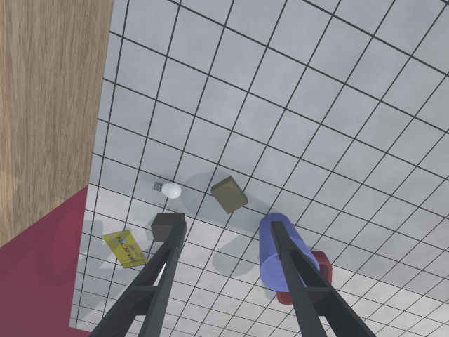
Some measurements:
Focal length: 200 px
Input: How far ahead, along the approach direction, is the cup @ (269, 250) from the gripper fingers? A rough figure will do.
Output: ~83 millimetres
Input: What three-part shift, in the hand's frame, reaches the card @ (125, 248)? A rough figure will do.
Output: 187 millimetres left, 184 millimetres down, 171 millimetres forward
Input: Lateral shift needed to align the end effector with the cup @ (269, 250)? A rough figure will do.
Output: 55 millimetres right
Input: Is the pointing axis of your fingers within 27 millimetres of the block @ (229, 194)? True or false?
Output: false
